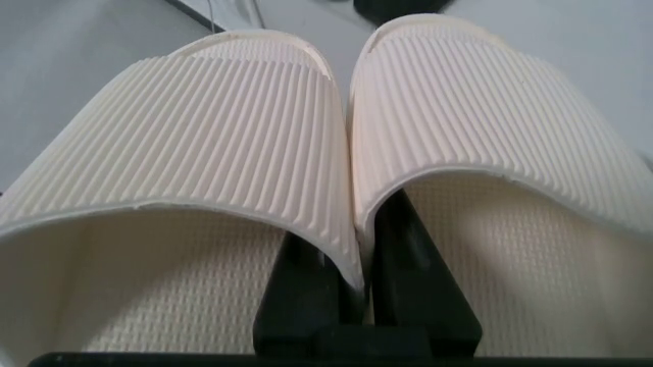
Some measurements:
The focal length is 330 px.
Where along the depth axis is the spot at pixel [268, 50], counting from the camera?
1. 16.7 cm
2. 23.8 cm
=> 1. 16.7 cm
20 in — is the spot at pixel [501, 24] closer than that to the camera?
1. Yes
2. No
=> 1. Yes
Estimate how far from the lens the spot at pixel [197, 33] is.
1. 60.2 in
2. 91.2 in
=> 1. 60.2 in
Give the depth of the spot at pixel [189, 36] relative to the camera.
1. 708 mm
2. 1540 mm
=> 2. 1540 mm
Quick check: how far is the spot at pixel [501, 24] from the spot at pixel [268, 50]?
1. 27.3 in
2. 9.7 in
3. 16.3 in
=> 2. 9.7 in
